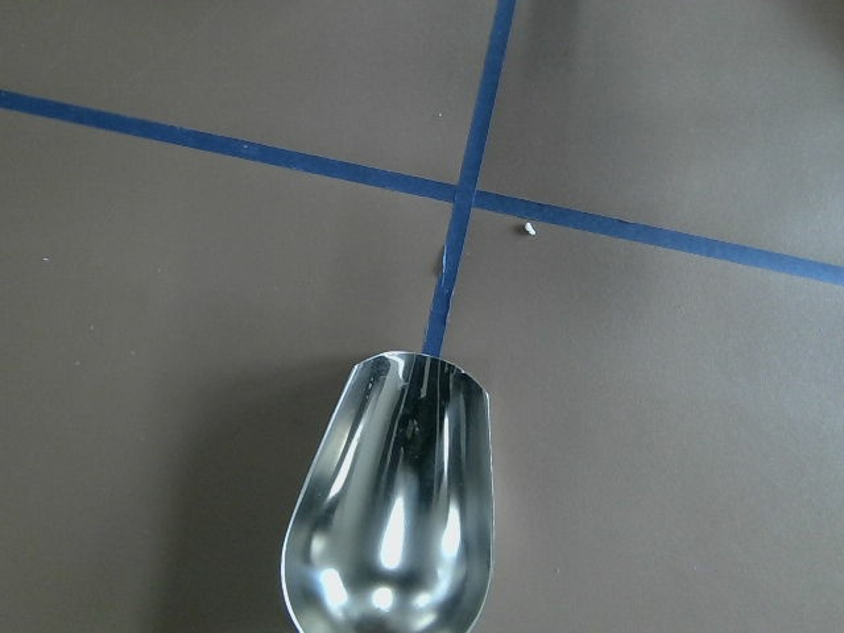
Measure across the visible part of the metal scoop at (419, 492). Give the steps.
Physical size ~ 9.5 cm
Endpoints: (301, 492), (492, 492)
Apparent size = 492 - 301 = 191 px
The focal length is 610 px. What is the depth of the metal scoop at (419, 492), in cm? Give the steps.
Distance = focal length * physical size / apparent size = 610 * 9.5 / 191 = 30.3 cm
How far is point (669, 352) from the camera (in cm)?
33.1
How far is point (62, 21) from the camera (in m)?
0.34
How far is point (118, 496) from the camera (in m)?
0.32
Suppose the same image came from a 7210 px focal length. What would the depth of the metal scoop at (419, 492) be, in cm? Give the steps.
Distance = focal length * physical size / apparent size = 7210 * 9.5 / 191 = 358.6 cm
